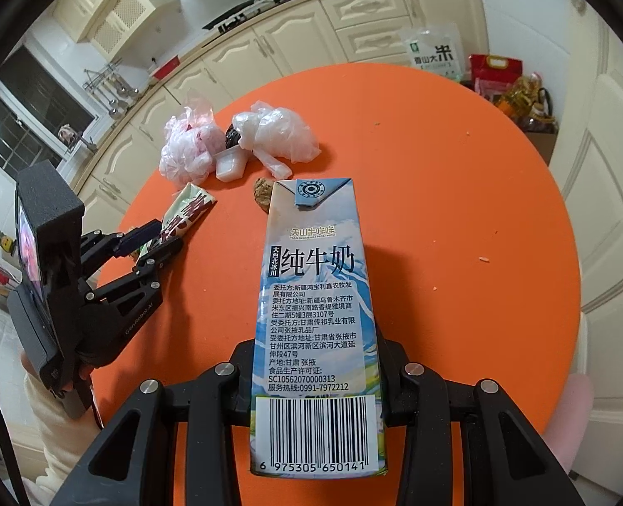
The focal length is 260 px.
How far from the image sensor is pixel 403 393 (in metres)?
0.070

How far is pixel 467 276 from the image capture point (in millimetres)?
117

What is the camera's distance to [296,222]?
0.106m

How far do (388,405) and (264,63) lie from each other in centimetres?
172.9

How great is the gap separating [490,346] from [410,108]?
0.198 meters

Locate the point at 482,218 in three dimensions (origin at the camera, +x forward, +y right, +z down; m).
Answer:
(0.125, 0.100, -0.021)

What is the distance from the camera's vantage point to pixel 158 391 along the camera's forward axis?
63mm

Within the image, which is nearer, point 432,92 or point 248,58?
point 432,92

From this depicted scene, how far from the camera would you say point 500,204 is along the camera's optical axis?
4.85 inches

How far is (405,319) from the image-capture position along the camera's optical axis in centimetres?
12.3

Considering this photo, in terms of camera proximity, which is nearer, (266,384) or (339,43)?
(266,384)

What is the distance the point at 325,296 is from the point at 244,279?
0.360 feet

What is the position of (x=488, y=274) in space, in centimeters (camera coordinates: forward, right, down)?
(11.2, 9.4, 1.1)

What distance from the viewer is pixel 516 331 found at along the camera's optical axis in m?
0.093

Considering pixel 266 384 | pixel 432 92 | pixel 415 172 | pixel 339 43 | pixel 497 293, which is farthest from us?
pixel 339 43

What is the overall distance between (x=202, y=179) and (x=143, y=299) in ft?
0.500

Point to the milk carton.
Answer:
(316, 304)

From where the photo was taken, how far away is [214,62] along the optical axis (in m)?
1.243
